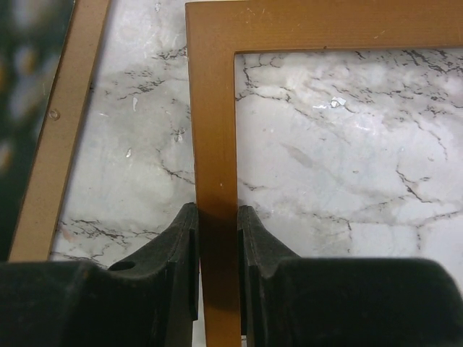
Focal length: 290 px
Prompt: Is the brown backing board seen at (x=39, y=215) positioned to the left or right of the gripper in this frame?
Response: Left

